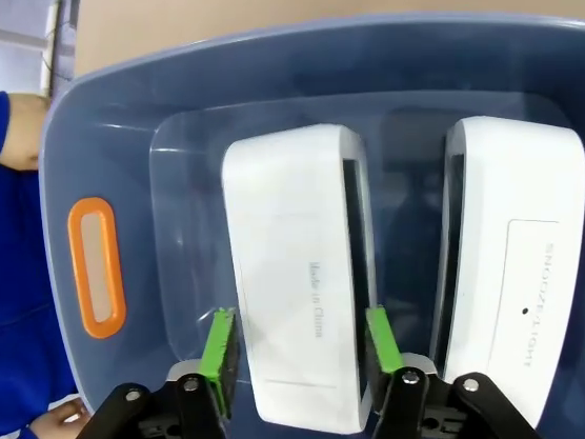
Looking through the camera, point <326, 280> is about 5.8 inches away.
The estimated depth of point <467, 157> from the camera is 4.8 inches.
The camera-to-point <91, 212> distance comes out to 7.9 inches.
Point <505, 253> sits 4.8 inches from the camera.
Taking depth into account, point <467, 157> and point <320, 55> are 2.7 inches apart.
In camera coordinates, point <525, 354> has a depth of 4.9 inches.
